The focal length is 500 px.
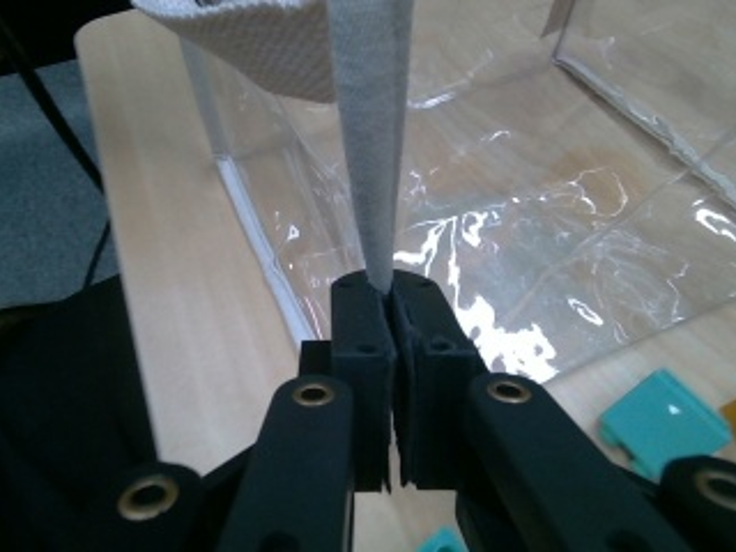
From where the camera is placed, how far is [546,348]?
0.233 meters

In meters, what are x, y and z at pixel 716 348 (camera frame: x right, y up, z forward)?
(0.156, -0.033, 0.233)

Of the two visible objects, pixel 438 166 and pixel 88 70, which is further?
pixel 88 70

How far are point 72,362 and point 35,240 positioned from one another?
953 millimetres

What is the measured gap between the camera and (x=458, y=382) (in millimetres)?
78

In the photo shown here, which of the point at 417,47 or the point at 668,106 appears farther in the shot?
the point at 417,47

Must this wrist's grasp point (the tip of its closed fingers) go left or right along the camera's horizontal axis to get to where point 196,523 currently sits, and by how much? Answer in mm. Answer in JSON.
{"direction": "left", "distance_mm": 20}

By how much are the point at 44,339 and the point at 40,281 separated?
2.760 ft

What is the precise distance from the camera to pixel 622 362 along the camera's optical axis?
22.9 centimetres

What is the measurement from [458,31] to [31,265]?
1.036m

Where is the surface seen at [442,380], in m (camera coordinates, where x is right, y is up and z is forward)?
(0.011, -0.016, 0.078)

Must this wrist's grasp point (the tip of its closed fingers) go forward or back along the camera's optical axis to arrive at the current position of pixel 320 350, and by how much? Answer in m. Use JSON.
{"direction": "back", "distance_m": 0.025}

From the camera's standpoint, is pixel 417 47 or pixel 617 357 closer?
pixel 617 357

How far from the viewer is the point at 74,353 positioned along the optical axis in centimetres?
30.1

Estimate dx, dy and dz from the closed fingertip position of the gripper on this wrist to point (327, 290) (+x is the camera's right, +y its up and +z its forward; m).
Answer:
(-0.022, -0.001, 0.138)

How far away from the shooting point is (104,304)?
0.327 metres

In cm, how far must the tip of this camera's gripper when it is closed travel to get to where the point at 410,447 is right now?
3.9

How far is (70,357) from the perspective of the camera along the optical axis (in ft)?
0.983

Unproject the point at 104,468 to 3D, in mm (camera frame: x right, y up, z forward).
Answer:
(-143, -104, 261)

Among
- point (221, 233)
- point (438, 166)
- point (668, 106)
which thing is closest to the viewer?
point (221, 233)

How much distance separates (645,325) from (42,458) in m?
0.314

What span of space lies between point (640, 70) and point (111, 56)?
0.377 m

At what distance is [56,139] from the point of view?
123.7cm

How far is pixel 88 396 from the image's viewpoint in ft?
0.930

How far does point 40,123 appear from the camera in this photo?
1.274m

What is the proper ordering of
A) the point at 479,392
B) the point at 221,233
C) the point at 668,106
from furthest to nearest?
1. the point at 668,106
2. the point at 221,233
3. the point at 479,392

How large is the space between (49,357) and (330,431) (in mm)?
309
